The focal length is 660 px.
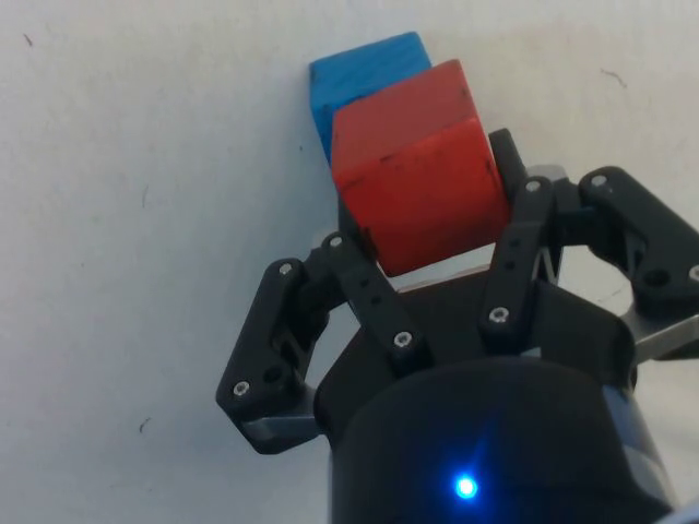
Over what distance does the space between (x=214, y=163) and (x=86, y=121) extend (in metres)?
0.059

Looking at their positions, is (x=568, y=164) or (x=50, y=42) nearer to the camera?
(x=50, y=42)

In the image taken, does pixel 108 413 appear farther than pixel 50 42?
Yes

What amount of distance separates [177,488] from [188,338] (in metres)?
0.147

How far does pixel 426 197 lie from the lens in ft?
0.639

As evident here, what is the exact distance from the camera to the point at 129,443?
0.446m

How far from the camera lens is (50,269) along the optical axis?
0.356 metres

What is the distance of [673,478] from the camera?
0.496m

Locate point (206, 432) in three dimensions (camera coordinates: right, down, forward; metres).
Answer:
(-0.096, 0.106, 0.442)

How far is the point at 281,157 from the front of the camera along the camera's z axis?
32.1 cm

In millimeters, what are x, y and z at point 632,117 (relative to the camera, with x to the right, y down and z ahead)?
(133, -74, 317)

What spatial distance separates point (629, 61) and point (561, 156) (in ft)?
0.168

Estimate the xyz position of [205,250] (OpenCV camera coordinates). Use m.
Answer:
(-0.077, -0.012, 0.352)

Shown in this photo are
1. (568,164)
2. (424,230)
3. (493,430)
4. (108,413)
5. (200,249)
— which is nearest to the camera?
(493,430)

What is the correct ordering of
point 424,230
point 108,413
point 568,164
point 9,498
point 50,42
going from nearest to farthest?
point 424,230 < point 50,42 < point 568,164 < point 108,413 < point 9,498

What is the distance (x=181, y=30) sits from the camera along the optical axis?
28.4 cm

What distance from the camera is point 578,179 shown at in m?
0.335

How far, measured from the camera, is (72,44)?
11.25 inches

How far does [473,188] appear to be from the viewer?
0.192 m

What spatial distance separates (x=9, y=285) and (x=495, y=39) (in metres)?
0.278

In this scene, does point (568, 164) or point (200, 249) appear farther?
point (200, 249)

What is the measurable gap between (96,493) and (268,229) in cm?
26.1

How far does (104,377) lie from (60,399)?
1.40 inches
